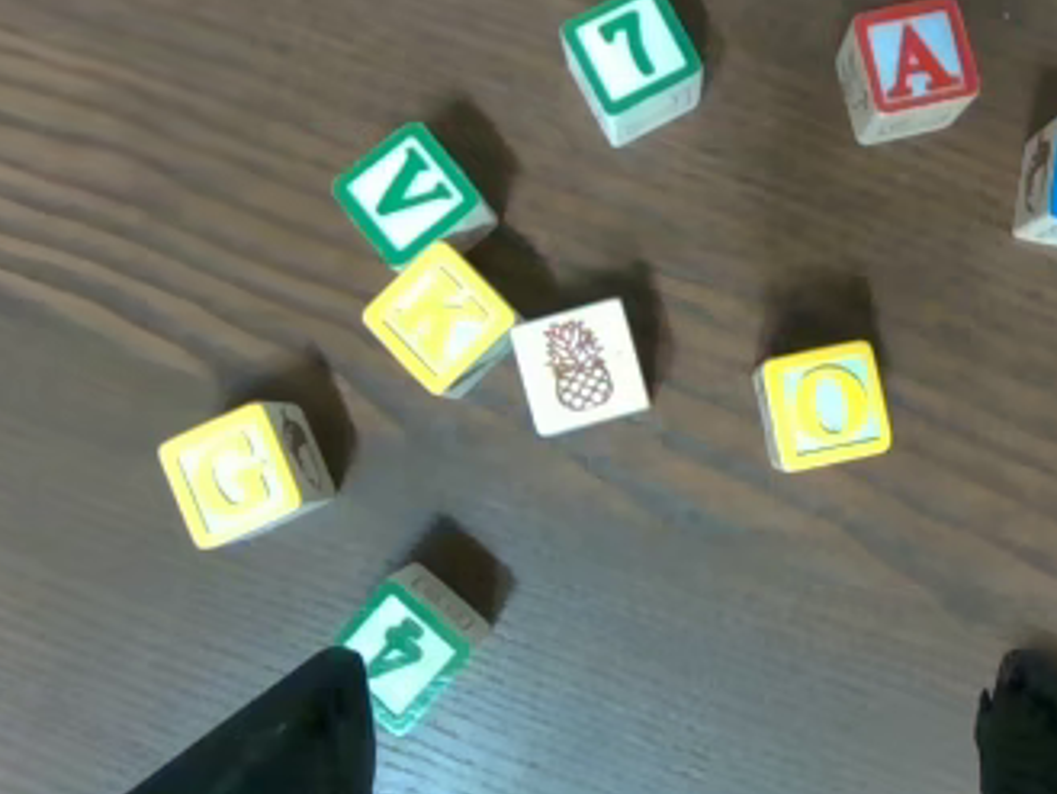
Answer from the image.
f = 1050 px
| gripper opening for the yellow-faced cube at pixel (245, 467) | 4 cm. |
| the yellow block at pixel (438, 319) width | 3 cm. |
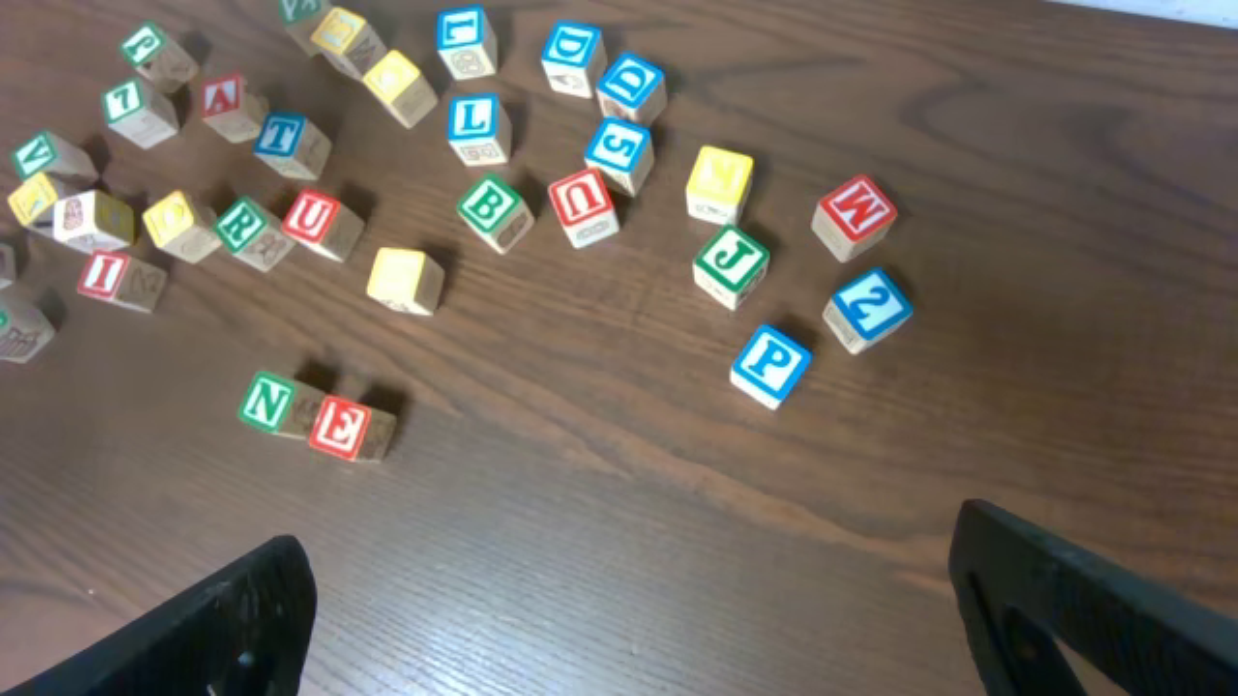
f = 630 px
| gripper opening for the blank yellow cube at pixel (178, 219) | 4 cm. |
